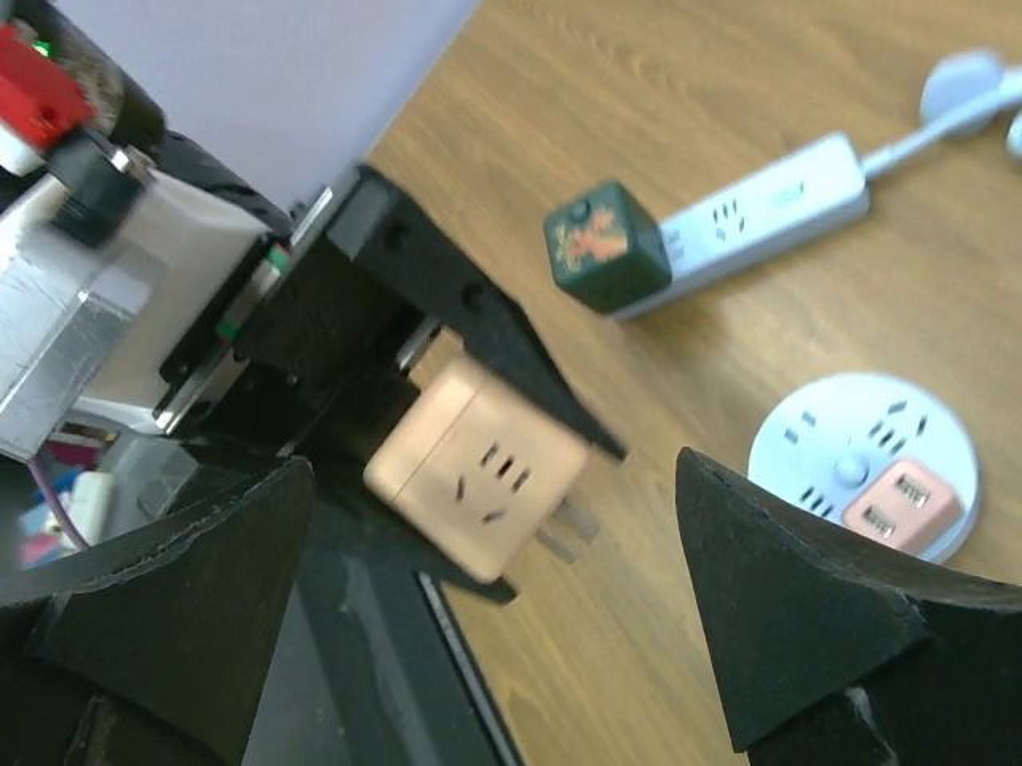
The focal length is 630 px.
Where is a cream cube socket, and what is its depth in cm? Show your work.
Pixel: (473, 466)
Endpoints: (406, 413), (543, 521)
Apparent size = √((543 − 406)² + (521 − 413)²) = 174 px
Real size ≈ 5.5 cm
Depth = focal length × real size / apparent size = 630 × 5.5 / 174 = 19.9 cm
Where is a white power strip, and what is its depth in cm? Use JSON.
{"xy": [815, 190], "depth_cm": 35.6}
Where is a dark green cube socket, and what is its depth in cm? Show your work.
Pixel: (604, 243)
Endpoints: (579, 198), (631, 303)
Apparent size = √((631 − 579)² + (303 − 198)²) = 117 px
Real size ≈ 7.2 cm
Depth = focal length × real size / apparent size = 630 × 7.2 / 117 = 38.8 cm
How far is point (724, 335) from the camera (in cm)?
39.6
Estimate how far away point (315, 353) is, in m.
0.193
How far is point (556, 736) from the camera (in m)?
0.394
